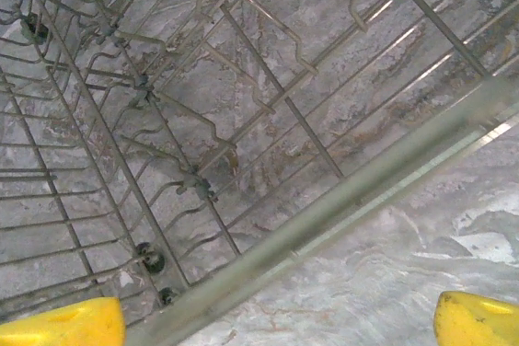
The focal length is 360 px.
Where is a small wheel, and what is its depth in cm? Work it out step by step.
Position in the image: (155, 262)
Edge pixels: (144, 242), (159, 271)
Size in the image = √((159 − 144)² + (271 − 242)²) = 33 px
True size ≈ 3.6 cm
Depth = focal length × true size ÷ size in the image = 360 × 3.6 ÷ 33 = 39.3 cm
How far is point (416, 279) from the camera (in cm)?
26.3
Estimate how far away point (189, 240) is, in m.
0.36
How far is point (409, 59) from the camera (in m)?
0.26
